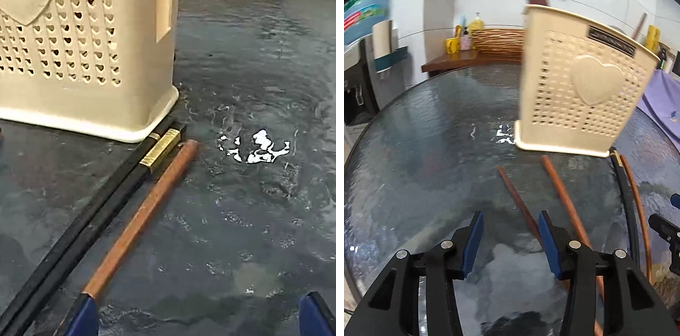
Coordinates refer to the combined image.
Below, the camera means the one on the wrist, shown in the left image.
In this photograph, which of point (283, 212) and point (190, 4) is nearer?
point (283, 212)

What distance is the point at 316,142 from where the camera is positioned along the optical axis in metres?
0.207

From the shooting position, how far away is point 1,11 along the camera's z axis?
0.551 feet

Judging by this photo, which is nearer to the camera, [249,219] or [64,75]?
[249,219]

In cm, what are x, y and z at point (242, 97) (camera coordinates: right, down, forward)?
(5.1, -5.0, 24.1)

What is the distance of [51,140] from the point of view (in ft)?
0.692

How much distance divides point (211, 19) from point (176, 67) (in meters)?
0.123

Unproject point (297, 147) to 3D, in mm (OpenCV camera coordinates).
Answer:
(77, -13, 202)

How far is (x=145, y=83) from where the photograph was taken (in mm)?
185

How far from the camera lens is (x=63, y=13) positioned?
16.1 cm

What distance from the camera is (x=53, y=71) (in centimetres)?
18.8

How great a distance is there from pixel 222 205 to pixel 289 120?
0.289 feet

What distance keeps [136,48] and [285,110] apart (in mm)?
117

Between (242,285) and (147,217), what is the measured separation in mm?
52

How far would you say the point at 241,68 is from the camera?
10.76 inches

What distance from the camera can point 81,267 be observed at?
0.148 m
